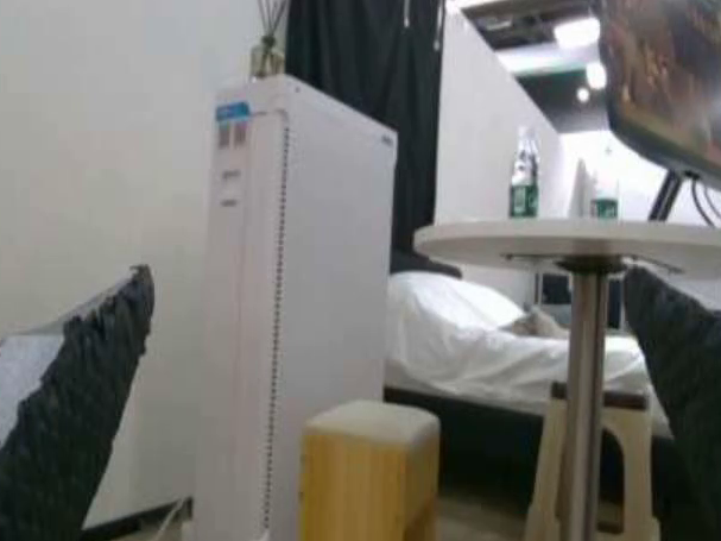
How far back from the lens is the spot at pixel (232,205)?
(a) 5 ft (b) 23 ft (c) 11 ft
(a)
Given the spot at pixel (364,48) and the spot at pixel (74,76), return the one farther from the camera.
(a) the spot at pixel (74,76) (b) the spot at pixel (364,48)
(b)
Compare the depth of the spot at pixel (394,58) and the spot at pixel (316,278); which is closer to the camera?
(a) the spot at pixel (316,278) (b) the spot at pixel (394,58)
(a)
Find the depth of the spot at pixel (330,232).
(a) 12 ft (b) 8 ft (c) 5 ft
(c)
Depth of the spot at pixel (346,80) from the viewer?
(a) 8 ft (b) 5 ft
(a)
